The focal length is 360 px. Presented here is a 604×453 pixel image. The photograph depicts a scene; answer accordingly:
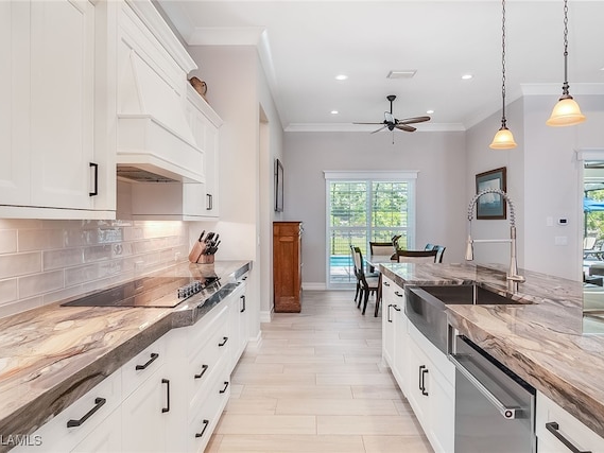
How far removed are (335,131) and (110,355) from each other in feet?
20.4

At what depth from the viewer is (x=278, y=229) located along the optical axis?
4.94m

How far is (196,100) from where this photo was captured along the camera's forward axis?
8.96 feet

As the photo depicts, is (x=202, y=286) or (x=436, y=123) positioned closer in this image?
(x=202, y=286)

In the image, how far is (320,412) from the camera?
2420 mm

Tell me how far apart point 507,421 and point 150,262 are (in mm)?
2389

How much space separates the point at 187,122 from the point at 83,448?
6.45ft

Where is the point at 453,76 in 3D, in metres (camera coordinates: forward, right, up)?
(4.50, 1.92, 1.89)

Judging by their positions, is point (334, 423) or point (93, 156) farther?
point (334, 423)

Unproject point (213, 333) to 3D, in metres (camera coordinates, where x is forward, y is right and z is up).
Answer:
(2.06, -0.50, -0.61)

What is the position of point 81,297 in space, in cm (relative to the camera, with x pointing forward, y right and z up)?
(178, -108, -35)

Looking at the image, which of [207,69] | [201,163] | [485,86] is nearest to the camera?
[201,163]

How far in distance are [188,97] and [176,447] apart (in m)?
2.15

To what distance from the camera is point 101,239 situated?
6.75 feet

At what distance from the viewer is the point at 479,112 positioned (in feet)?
19.4

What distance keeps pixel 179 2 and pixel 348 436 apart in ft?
11.4

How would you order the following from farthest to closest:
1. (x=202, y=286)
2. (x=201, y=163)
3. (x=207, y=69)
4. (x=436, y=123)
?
(x=436, y=123) > (x=207, y=69) > (x=201, y=163) > (x=202, y=286)

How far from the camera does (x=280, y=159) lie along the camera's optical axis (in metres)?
6.28

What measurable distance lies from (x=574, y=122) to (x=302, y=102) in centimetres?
368

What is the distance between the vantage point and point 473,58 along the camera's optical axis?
3.99m

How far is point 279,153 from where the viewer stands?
6.07 m

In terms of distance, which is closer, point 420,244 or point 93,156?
point 93,156

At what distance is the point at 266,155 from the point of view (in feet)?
14.9
